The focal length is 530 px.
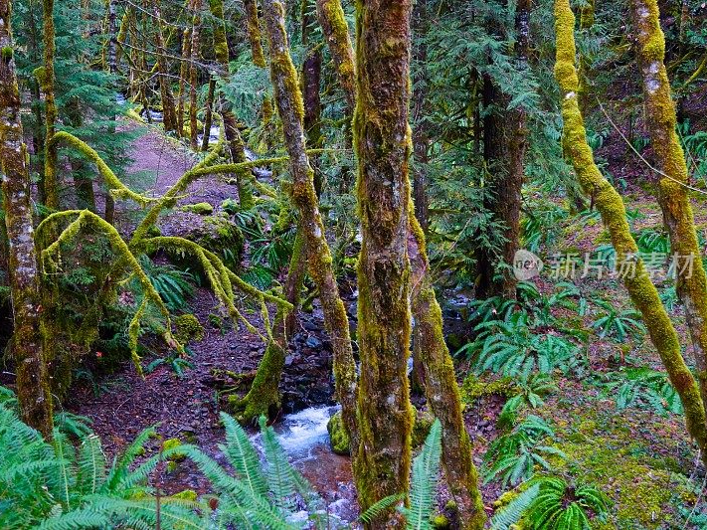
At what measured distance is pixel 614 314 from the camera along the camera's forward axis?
8.33 m

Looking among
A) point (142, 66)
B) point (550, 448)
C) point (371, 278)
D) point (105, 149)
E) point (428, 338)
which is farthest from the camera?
point (142, 66)

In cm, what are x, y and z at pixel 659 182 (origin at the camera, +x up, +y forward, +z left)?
(68, 439, -250)

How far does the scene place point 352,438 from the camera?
4494 mm

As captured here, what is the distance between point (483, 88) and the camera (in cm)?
858

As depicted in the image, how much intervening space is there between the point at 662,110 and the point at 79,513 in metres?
4.88

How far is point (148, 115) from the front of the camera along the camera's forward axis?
17375mm

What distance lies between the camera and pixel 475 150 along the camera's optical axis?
8854 mm

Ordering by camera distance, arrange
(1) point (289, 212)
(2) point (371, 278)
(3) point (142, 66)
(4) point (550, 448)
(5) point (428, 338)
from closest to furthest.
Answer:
(2) point (371, 278) → (5) point (428, 338) → (4) point (550, 448) → (1) point (289, 212) → (3) point (142, 66)

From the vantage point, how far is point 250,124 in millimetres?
9280

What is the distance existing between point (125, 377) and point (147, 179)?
323 cm

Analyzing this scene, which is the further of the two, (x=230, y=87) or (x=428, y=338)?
(x=230, y=87)

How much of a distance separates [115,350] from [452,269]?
5955 mm

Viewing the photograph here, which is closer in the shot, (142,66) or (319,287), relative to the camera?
(319,287)

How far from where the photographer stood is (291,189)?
4940 mm

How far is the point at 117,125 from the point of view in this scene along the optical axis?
26.1ft

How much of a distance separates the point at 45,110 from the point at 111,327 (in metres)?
3.25

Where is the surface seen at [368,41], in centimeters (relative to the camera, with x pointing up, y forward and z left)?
(96, 225, -6)

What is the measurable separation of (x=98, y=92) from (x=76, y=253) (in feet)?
8.75

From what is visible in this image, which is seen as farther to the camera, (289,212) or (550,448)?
(289,212)

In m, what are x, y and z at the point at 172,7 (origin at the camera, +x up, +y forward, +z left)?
(7.10, 14.35, 4.99)

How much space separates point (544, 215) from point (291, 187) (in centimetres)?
738

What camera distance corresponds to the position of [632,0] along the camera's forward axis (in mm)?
4395
